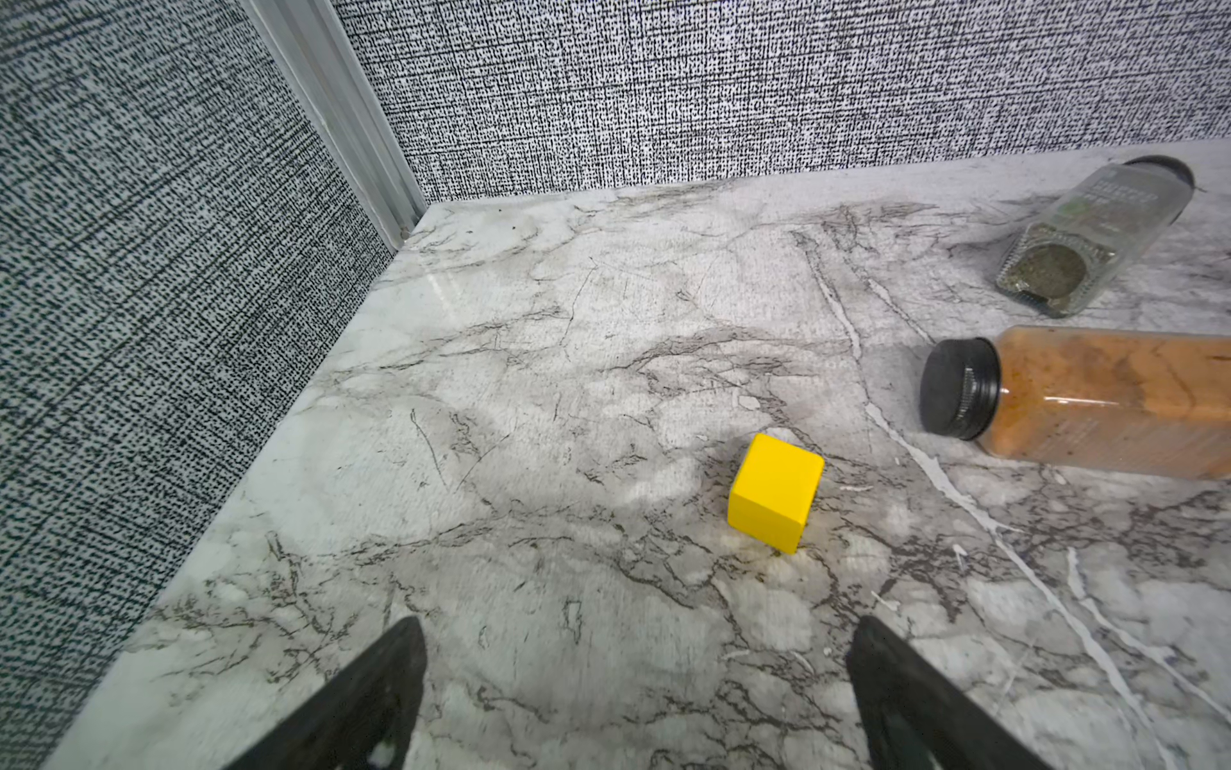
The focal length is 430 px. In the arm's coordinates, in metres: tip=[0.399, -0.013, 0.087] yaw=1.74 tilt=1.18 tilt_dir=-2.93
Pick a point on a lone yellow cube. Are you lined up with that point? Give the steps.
Lone yellow cube: at (777, 492)
Spot straight below the gripper: (653, 696)
Error right in the image: about 0.052 m
Error up in the image: about 0.057 m
Image right, in the arm's axes = (cos(yaw), sin(yaw)) = (cos(1.74), sin(1.74)) = (-0.168, 0.986)
Image up, in the arm's axes = (-sin(yaw), cos(yaw)) = (-0.986, -0.168)
Move = error right * image right + error up * image up = 0.052 * (-0.168, 0.986) + 0.057 * (-0.986, -0.168) = (-0.065, 0.042) m
Goal = tip + move = (0.399, -0.013) + (-0.065, 0.042) = (0.334, 0.029) m
Distance to move = sqrt((-0.065)^2 + 0.042^2) = 0.077 m
Lined up (within 0.02 m)? 0.077 >= 0.02, so no
